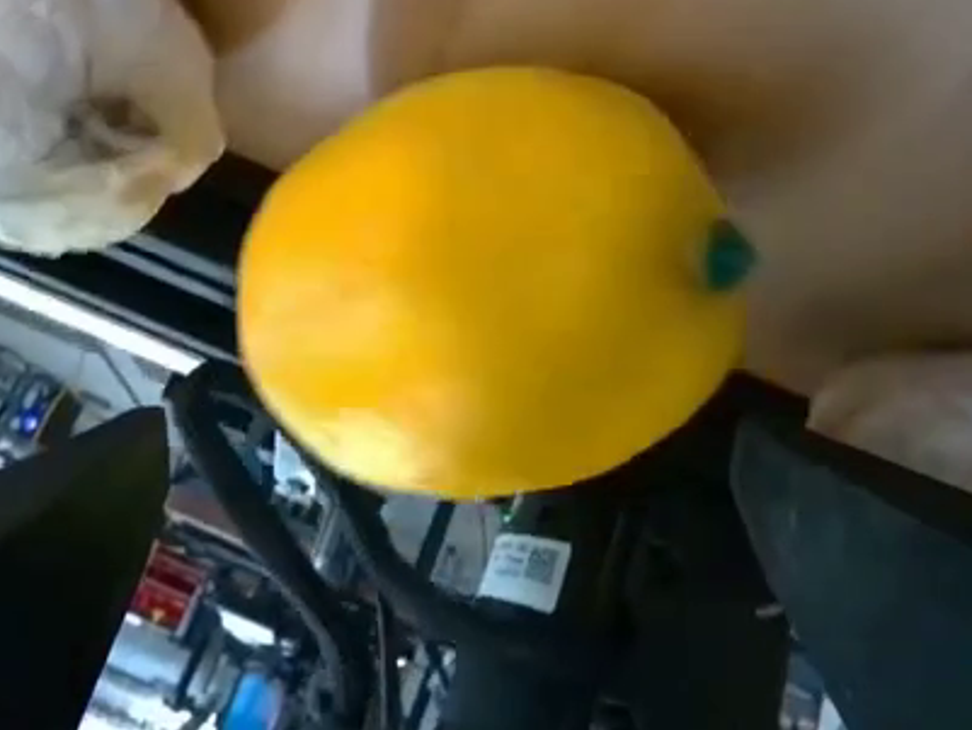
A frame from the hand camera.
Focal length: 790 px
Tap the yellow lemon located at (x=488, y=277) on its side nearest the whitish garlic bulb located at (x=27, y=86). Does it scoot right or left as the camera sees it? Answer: right
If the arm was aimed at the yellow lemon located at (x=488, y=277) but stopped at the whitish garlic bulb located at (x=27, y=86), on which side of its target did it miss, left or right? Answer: left
